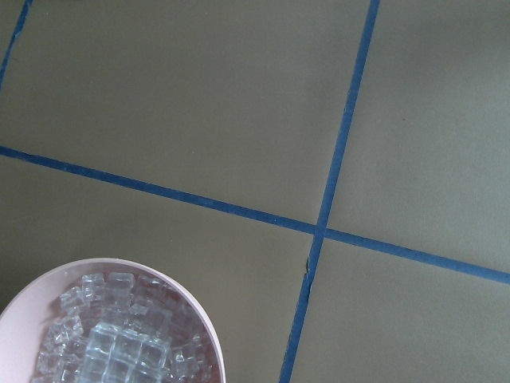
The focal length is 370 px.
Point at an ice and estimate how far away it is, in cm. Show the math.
Location: (73, 303)
Edges: (68, 290), (76, 313)
Span in pixels = √((76 - 68)² + (313 - 290)²) = 24 px
Physical span ≈ 2.2 cm
Distance from the camera = focal length × physical span / span in pixels = 370 × 2.2 / 24 = 33.9 cm
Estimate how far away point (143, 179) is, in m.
0.405
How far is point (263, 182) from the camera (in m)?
0.392
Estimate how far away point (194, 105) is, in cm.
41.0
